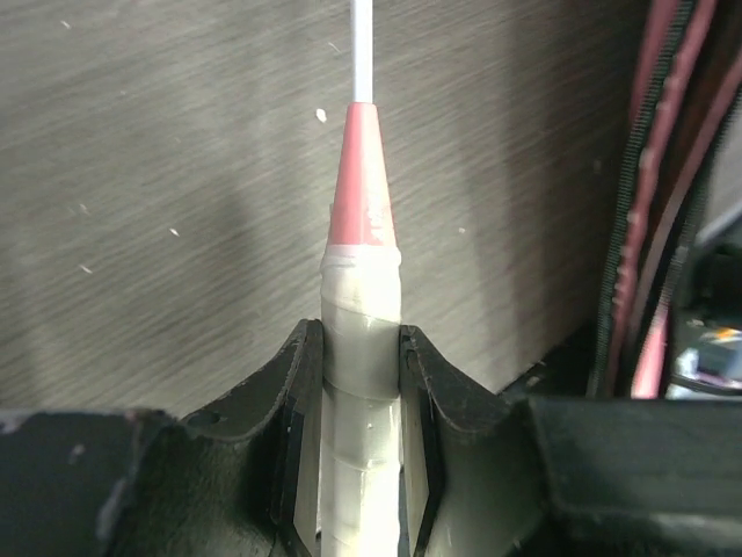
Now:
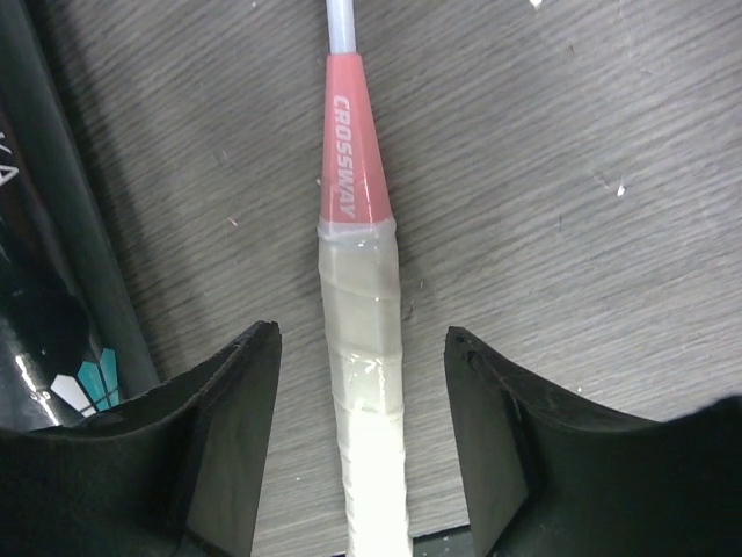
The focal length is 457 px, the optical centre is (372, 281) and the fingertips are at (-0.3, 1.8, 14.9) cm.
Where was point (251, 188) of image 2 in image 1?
[107, 237]
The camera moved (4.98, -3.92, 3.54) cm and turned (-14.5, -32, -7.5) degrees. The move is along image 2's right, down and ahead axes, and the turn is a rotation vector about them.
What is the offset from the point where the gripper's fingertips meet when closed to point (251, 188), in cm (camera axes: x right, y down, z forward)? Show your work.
Match in image 1: (107, 237)
Lens distortion: small
With the camera's turn undone = (107, 237) rotated by (14.5, 32, 7.5) degrees = (396, 111)
Shift in x = 396 - 251 = 145 px
Pixels from centre = 396 - 372 = 24 px
Depth = (focal length * move right - pixels from centre * move ahead) / shift = (457 * 4.98 - 24 * 3.54) / 145 = (2275.86 - 84.96) / 145 = 2190.9 / 145 = 15.1 cm
Right of the camera = (x - centre x) * depth / focal length = (251 - 372) * 15.1 / 457 = -4.0 cm
Down from the camera = (y - centre y) * depth / focal length = (188 - 281) * 15.1 / 457 = -3.1 cm
Offset = (right, down, depth) - fingertips = (-4.0, -3.1, 15.1) - (-0.3, 1.8, 14.9) = (-3.7, -4.9, 0.2) cm
Between the fingers? no
